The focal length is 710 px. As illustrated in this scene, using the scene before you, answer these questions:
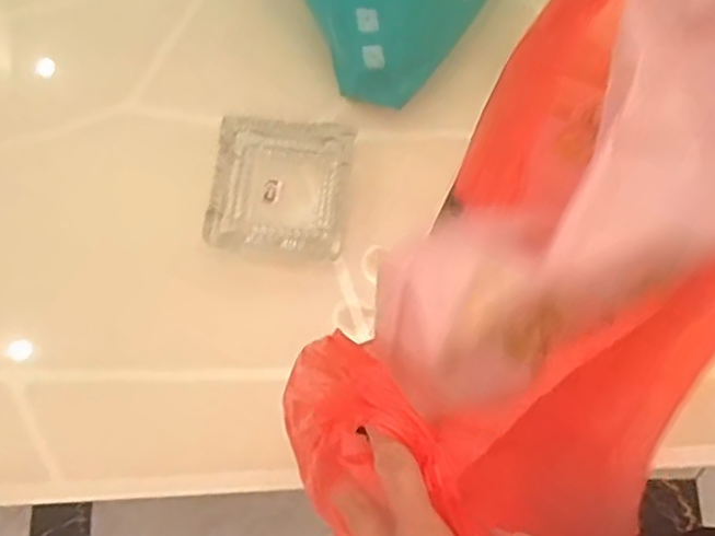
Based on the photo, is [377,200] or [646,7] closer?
[646,7]

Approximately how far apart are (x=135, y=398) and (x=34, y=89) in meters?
0.40

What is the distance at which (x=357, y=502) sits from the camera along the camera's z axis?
1.024 feet

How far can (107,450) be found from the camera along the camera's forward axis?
748 mm

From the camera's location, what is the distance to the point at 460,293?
304 millimetres

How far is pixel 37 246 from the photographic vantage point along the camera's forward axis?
2.633 feet

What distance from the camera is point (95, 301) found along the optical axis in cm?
79.0

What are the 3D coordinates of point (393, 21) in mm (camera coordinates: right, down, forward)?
(37, -252, 719)

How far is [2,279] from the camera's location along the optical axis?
0.79 metres

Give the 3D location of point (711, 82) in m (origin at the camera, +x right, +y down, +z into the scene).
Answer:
(0.148, -0.078, 0.296)

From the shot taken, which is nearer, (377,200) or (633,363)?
(633,363)

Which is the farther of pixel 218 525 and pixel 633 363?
pixel 218 525

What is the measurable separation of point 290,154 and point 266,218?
0.08 meters

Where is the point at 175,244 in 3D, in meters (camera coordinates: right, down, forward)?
(-0.208, -0.027, 0.806)

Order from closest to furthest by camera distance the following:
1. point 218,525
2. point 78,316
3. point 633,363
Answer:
point 633,363 < point 78,316 < point 218,525

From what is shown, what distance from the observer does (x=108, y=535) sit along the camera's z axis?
3.976 feet

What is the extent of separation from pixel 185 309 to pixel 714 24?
621 millimetres

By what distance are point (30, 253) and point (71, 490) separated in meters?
0.27

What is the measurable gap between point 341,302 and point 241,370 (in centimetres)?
13.1

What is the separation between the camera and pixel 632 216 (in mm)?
297

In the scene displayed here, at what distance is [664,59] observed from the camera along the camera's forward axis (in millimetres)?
302

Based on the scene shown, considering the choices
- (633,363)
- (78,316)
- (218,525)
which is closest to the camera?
(633,363)

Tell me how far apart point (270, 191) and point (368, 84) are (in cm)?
16.1
